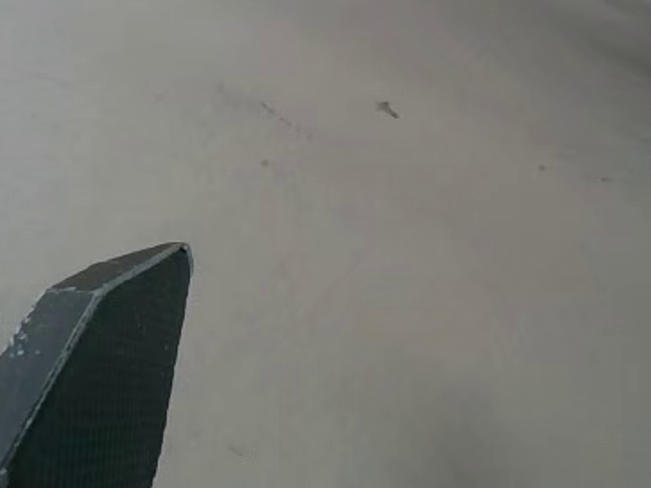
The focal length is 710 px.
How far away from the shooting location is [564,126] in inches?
9.18

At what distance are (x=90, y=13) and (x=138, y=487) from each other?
163 mm

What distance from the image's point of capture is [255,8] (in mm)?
234

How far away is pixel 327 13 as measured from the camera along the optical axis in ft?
0.802

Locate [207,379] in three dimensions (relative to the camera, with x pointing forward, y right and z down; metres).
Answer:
(0.133, -0.022, 0.025)

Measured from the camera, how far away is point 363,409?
0.137 metres

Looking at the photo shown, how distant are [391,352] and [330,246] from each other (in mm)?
31

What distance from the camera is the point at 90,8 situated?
0.209 metres

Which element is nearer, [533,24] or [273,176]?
[273,176]

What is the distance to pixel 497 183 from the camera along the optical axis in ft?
0.656

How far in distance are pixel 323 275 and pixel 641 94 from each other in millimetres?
175

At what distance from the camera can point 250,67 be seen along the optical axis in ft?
0.684

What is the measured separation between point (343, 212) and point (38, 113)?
7.6 cm

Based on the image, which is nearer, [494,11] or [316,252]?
[316,252]

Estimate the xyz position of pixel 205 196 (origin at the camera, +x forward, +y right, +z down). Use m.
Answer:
(0.167, -0.028, -0.011)

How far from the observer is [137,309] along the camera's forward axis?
0.083 metres

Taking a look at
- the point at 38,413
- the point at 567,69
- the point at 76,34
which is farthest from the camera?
the point at 567,69

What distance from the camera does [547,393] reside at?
15.0 cm

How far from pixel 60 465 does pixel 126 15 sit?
0.569 feet

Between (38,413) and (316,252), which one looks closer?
(38,413)

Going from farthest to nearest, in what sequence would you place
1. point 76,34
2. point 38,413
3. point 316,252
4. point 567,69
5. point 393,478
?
point 567,69 > point 76,34 > point 316,252 > point 393,478 > point 38,413

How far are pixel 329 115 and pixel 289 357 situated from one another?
86 millimetres

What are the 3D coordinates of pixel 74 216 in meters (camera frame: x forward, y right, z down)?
(0.152, -0.053, -0.006)
